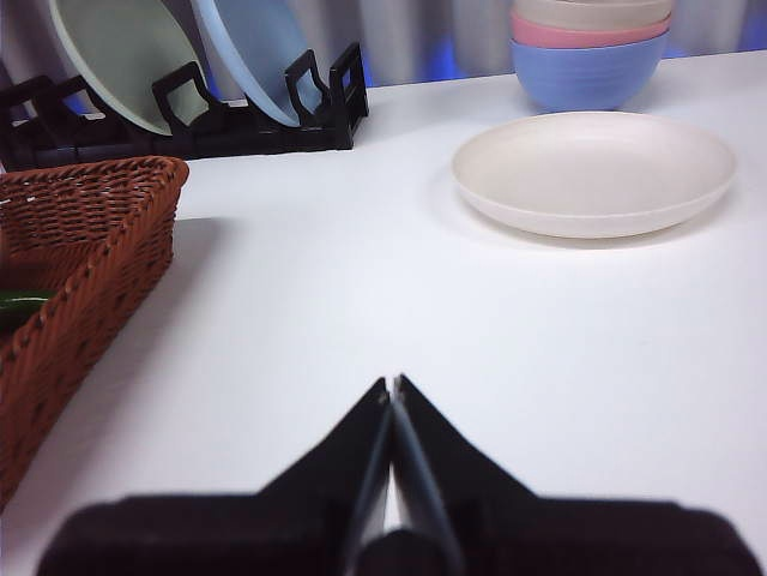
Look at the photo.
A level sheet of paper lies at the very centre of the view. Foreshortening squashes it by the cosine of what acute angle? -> 56°
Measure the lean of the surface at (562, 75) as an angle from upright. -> 17°
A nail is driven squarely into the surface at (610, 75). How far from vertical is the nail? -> 72°
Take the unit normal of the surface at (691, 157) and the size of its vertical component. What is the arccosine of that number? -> 40°
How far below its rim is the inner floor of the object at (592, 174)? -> 1 inch
